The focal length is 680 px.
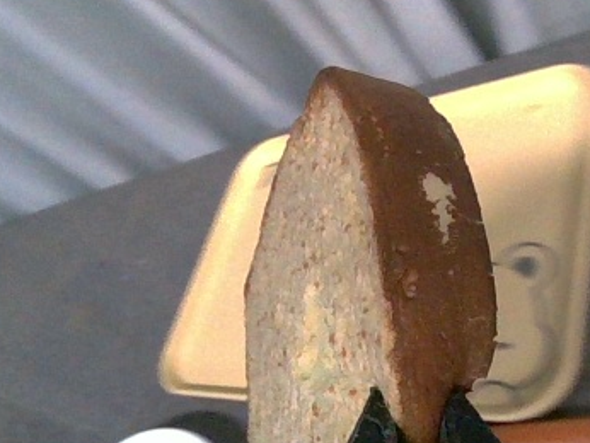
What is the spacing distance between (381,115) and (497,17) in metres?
0.38

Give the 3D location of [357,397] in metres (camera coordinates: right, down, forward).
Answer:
(0.009, 0.026, 0.099)

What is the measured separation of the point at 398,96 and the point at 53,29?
1.754ft

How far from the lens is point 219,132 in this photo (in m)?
0.65

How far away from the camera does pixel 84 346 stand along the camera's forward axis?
633 mm

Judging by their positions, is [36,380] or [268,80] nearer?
[268,80]

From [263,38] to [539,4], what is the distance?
0.677 feet

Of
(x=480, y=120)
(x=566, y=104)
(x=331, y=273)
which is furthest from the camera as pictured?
(x=480, y=120)

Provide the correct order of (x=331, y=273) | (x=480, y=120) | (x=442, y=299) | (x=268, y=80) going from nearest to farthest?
(x=442, y=299), (x=331, y=273), (x=480, y=120), (x=268, y=80)

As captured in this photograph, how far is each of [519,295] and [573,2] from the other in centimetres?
20.0

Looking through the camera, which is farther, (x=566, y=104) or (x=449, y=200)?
(x=566, y=104)

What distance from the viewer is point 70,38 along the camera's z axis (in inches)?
23.24

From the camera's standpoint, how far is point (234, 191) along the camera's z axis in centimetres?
59.8

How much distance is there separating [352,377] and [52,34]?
563mm

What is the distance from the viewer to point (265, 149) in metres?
0.61

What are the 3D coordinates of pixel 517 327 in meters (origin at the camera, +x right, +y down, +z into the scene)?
(0.115, 0.055, 0.339)

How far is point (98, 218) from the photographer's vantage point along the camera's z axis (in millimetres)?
754

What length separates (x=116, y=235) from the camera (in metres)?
0.71

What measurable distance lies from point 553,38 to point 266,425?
382 mm

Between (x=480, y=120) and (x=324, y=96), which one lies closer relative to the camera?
(x=324, y=96)

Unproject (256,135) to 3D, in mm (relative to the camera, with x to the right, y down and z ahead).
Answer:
(-34, -79, 640)

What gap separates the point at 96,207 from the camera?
0.78 m

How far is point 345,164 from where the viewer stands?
109 mm
